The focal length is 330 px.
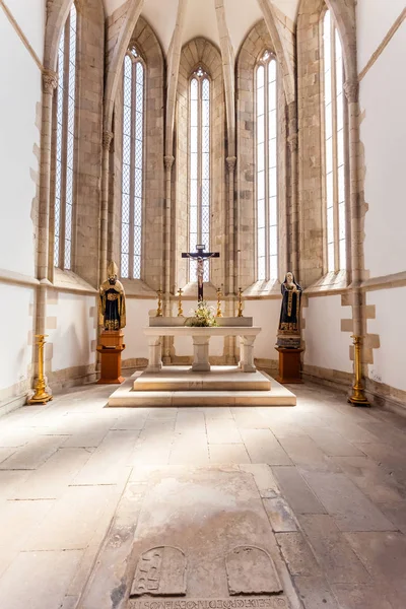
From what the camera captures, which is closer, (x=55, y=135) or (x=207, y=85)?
(x=55, y=135)

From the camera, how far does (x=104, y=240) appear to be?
9312 mm

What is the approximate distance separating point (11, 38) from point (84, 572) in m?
7.72

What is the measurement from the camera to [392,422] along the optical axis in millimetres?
4941

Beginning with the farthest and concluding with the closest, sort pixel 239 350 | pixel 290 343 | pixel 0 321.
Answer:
1. pixel 239 350
2. pixel 290 343
3. pixel 0 321

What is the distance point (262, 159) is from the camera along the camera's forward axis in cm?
1090

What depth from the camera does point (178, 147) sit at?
36.9 feet

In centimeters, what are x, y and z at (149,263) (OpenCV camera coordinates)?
(-176, -136, 1088)

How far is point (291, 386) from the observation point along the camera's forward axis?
7867 millimetres

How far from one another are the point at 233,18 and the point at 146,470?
13.0 m

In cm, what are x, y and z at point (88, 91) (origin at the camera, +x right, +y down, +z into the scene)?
(-315, -587, 909)

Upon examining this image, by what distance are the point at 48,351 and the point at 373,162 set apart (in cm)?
764

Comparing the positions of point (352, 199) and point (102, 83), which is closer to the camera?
point (352, 199)

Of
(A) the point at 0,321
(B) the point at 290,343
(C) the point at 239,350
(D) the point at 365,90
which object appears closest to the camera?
(A) the point at 0,321

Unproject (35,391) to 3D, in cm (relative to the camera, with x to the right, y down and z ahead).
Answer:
(-326, 168, 639)

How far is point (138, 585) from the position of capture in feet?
5.78

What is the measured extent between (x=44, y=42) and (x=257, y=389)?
8.40 meters

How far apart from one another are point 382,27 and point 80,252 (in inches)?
319

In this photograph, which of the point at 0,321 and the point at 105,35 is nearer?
the point at 0,321

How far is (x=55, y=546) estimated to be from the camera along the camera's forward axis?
216cm

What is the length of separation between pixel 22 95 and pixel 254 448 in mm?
7158

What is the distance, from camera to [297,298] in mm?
8328

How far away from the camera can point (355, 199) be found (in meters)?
6.88
